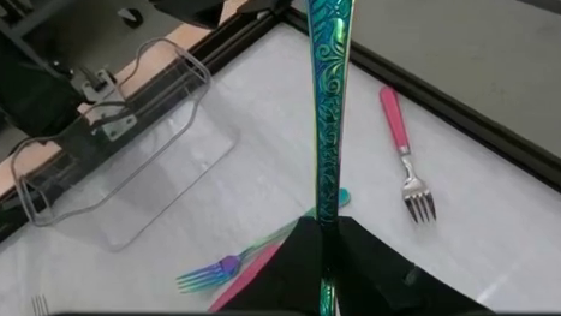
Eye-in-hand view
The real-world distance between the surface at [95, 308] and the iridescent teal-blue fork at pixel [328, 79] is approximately 0.46 m.
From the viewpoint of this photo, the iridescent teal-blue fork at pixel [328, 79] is 0.10 m away.
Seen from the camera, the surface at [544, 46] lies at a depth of 1.44 m.
